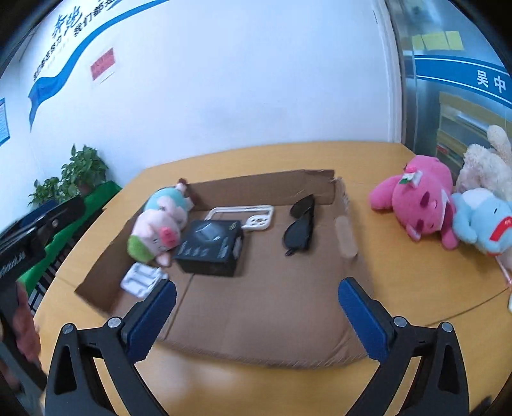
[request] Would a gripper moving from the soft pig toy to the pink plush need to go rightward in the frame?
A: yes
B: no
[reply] A
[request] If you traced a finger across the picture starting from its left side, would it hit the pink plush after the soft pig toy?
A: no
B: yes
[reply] B
